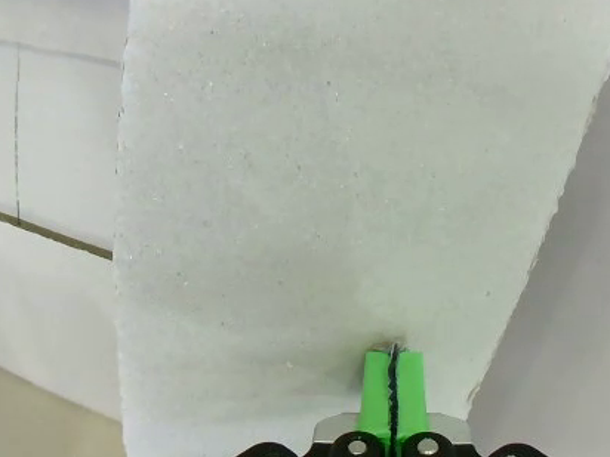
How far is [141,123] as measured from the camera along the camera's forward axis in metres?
0.110

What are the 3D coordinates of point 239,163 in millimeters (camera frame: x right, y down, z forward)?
(-14, -14, 114)

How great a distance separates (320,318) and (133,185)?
5.5 centimetres

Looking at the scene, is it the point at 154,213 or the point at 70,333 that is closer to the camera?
the point at 154,213

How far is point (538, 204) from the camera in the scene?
0.115m

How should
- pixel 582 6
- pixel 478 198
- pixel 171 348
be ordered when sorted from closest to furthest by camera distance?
pixel 582 6, pixel 478 198, pixel 171 348

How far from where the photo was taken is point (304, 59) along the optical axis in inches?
4.09

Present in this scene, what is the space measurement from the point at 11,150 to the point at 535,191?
24.3 centimetres

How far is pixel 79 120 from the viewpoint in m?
0.228

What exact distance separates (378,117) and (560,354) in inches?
6.81

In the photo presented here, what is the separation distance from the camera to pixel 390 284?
0.126m

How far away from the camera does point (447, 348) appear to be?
0.439ft

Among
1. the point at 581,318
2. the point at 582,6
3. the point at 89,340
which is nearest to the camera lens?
the point at 582,6

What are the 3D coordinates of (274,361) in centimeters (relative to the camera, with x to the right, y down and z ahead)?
(-0.8, 3.5, 13.7)

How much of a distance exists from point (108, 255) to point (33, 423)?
136mm

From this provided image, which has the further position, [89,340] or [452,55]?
[89,340]

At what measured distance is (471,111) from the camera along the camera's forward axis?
0.107 meters

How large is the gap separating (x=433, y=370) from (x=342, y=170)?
62 mm

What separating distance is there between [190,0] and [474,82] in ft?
0.197

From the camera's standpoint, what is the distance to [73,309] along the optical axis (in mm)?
273

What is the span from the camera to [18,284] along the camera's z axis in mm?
277

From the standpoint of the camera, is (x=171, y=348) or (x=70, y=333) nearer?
(x=171, y=348)

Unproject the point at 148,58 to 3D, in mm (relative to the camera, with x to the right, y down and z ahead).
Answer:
(-33, -35, 103)
